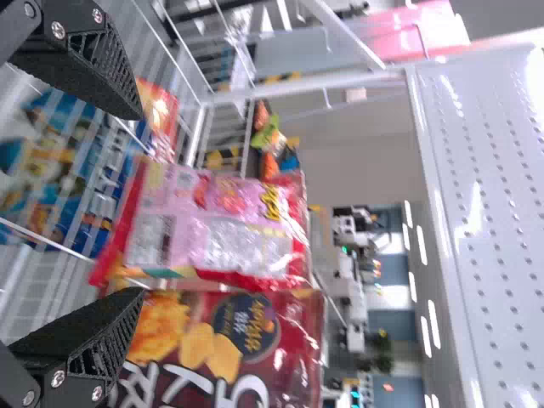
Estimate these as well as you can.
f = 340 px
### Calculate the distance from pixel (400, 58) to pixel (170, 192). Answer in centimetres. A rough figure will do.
212

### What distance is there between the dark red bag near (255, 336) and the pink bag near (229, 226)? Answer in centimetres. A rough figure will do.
12

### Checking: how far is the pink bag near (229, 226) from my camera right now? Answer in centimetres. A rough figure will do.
37

